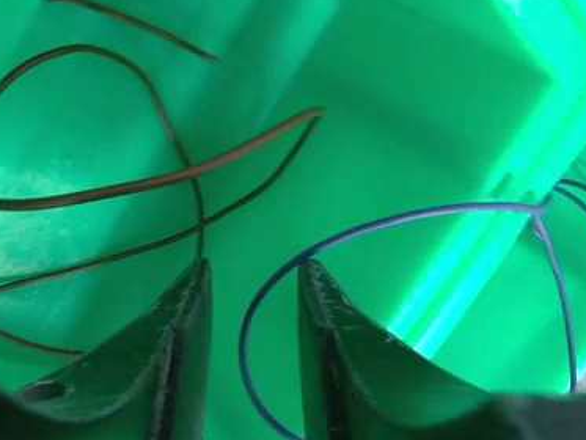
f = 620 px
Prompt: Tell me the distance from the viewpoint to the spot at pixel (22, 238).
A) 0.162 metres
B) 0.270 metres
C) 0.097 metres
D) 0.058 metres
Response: A)

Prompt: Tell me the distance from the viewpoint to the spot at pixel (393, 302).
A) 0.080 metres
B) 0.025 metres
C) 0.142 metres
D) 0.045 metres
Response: C)

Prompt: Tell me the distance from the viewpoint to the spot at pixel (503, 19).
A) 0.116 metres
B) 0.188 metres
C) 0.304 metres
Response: A)

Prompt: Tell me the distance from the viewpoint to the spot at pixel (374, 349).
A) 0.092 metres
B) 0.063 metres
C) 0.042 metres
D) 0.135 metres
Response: A)

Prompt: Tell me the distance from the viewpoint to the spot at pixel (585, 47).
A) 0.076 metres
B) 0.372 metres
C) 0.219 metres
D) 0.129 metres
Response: D)

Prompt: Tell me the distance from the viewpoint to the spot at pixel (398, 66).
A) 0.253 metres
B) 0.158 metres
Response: B)

